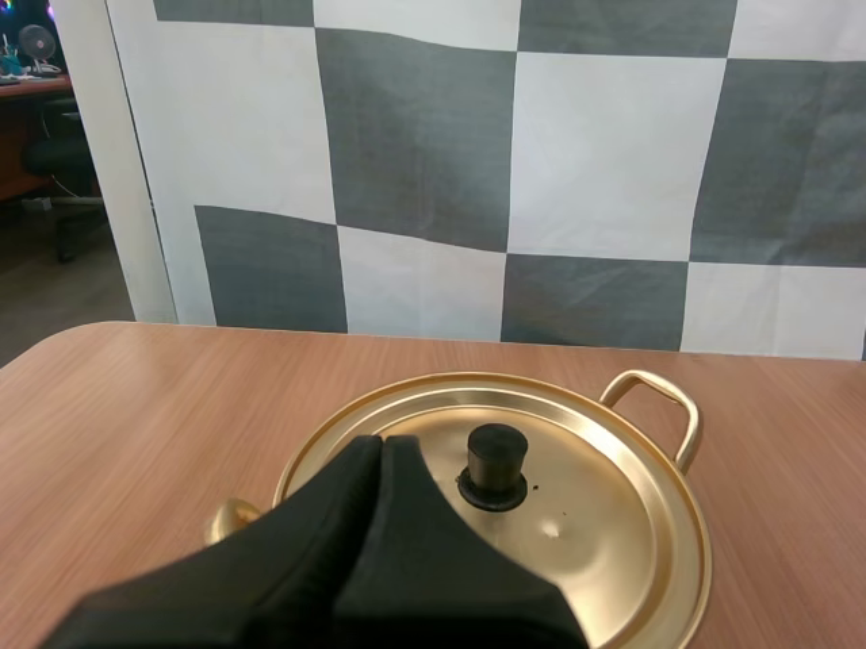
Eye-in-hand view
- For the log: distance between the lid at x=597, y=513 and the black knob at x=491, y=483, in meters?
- 0.045 m
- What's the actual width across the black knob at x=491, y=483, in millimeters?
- Close to 22 mm.
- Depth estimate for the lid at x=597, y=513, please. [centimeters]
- It's 21.6 cm away.
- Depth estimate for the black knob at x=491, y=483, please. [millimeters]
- Approximately 220 mm.
